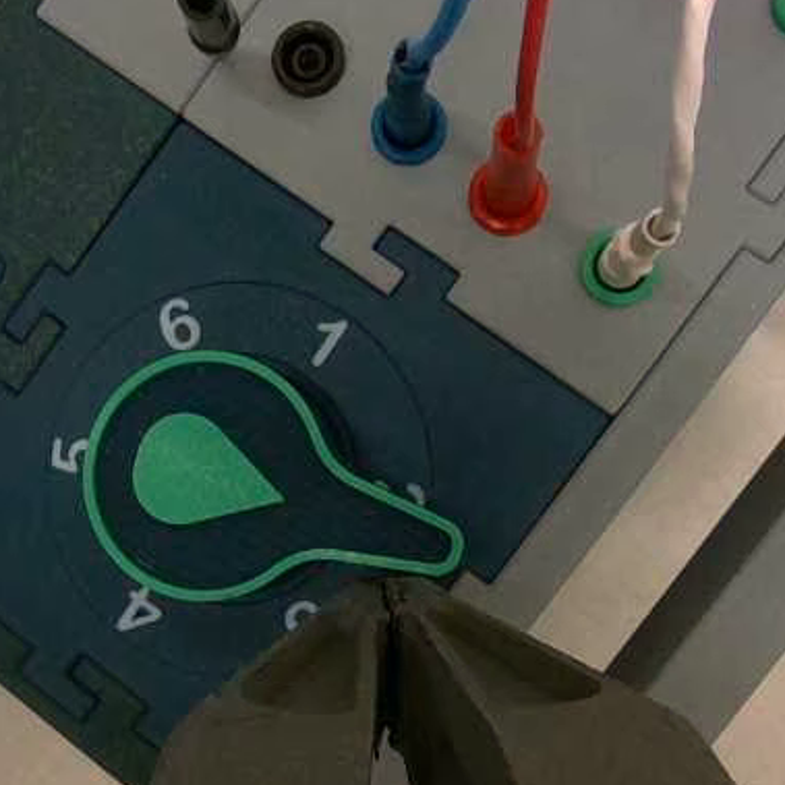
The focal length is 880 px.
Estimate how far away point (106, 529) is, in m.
0.145
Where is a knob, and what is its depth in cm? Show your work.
Position in the image: (233, 477)
Edges: (255, 360), (280, 578)
Apparent size = √((280 - 255)² + (578 - 360)²) = 219 px
Real size ≈ 3.7 cm
Distance from the camera = focal length × real size / apparent size = 880 × 3.7 / 219 = 14.9 cm
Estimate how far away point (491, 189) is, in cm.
14.9
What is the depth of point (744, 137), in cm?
15.2
